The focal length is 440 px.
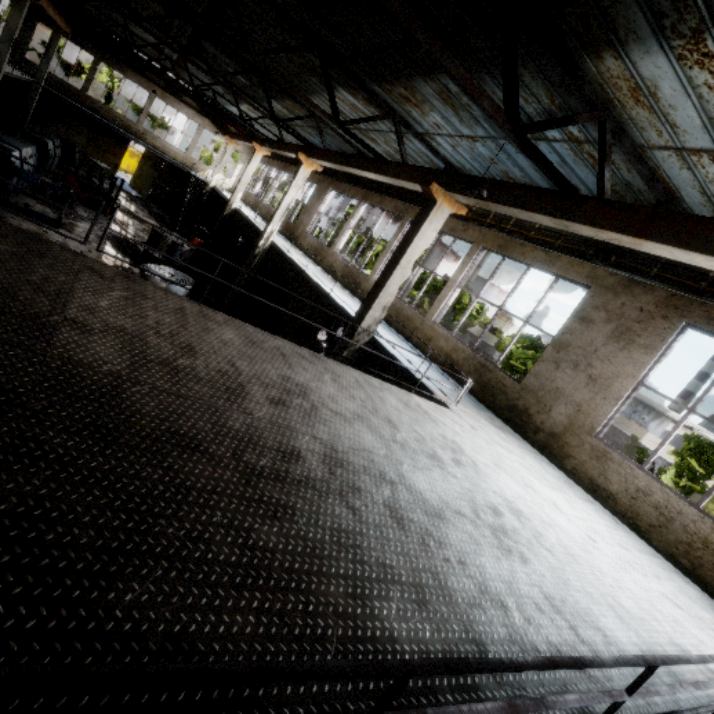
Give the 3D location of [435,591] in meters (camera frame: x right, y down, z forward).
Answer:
(0.51, 1.55, 3.06)

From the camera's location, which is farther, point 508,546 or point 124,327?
point 508,546

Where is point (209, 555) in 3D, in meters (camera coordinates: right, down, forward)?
(-0.74, 0.98, 2.18)

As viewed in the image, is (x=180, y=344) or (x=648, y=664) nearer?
(x=648, y=664)

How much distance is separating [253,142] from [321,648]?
27.3 m

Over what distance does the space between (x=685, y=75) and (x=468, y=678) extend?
23.1ft

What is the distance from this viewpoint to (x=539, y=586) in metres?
4.05

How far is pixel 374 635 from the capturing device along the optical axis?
239 centimetres

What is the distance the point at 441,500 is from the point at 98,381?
10.7 ft

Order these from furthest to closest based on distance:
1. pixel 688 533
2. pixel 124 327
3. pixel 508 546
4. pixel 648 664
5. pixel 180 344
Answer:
pixel 688 533 > pixel 508 546 > pixel 180 344 > pixel 124 327 > pixel 648 664

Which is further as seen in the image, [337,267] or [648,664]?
[337,267]

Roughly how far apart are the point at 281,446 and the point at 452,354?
31.1 ft

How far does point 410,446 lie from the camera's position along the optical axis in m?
5.35

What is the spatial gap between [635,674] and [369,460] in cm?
256

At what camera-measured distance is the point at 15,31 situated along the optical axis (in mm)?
18528

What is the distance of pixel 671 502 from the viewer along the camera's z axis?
7.76 metres

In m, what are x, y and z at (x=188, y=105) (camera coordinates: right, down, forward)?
(-13.39, -19.89, 33.18)

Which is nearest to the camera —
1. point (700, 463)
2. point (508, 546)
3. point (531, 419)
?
point (508, 546)

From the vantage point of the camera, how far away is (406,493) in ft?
13.6

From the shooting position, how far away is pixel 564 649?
11.1 ft

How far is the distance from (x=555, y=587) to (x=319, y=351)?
48.0 feet

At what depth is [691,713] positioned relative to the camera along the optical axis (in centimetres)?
337

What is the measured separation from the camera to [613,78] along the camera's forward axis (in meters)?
6.41
